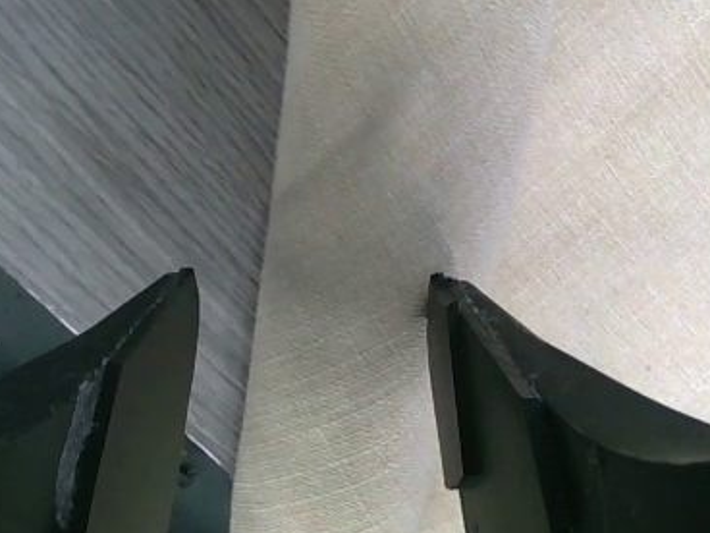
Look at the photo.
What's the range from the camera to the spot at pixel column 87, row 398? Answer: 3.4in.
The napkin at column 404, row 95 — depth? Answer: 5.9in.
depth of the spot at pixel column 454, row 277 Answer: 6.6in.
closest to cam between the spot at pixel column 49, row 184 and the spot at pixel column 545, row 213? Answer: The spot at pixel column 49, row 184.
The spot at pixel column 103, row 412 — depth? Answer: 3.5in.
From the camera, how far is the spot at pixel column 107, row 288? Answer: 7.0in.
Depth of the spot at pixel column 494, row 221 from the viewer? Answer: 6.6in.
